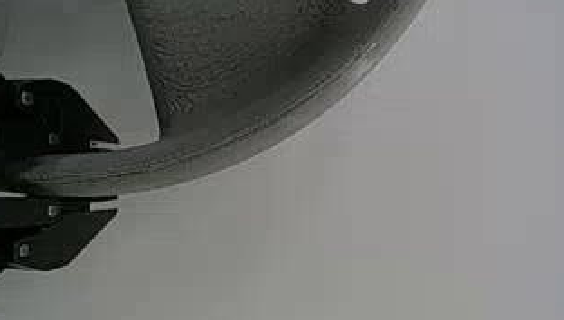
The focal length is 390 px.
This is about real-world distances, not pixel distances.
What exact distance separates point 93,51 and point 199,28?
117mm

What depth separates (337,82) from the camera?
11.8 centimetres

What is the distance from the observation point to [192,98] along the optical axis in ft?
0.45

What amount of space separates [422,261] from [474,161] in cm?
6.2

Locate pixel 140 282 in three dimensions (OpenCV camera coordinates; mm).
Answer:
(-82, 71, 221)

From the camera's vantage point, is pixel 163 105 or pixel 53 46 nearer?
pixel 163 105

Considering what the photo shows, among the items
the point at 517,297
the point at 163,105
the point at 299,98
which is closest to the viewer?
the point at 299,98

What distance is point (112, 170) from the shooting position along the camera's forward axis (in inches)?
4.54

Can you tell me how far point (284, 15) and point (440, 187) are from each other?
0.439 ft

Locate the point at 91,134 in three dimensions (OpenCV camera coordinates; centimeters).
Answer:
(-6.7, -0.9, 13.5)

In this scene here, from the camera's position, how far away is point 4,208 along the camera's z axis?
97 mm

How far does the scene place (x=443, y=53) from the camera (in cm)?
21.8

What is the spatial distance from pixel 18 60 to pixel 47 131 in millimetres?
141

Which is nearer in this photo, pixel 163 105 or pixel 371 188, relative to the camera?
pixel 163 105

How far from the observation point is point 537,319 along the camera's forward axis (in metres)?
0.21

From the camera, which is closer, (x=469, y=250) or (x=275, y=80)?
(x=275, y=80)

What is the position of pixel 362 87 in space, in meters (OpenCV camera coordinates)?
(0.044, -0.040, 0.219)

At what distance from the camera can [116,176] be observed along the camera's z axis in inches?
4.57

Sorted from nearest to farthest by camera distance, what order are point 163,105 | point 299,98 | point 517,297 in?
point 299,98, point 163,105, point 517,297

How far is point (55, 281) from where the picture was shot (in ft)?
0.73

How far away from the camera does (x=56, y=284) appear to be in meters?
0.22

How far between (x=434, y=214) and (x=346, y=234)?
1.98 inches
